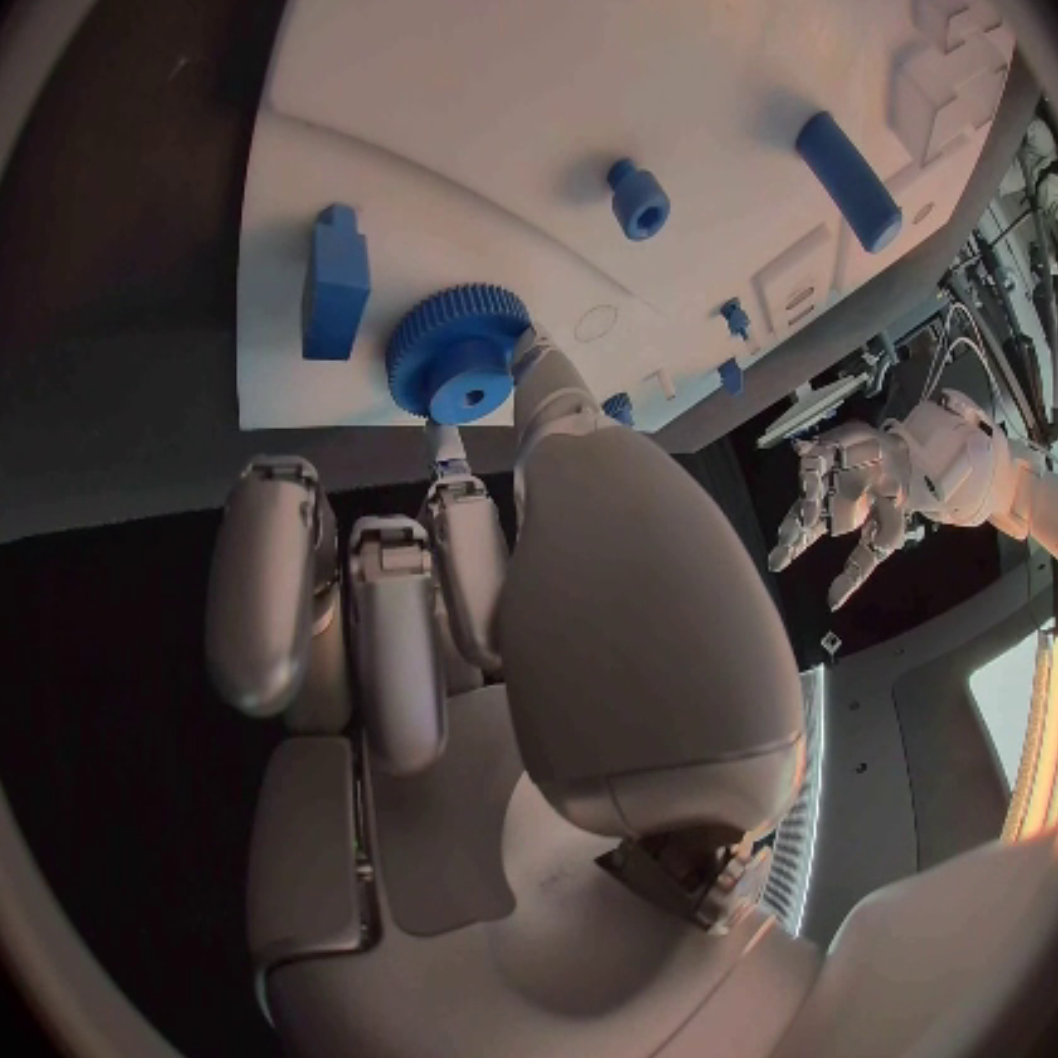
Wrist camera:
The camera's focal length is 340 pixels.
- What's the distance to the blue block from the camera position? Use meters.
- The depth is 0.06m.
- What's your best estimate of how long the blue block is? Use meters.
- close to 0.03m
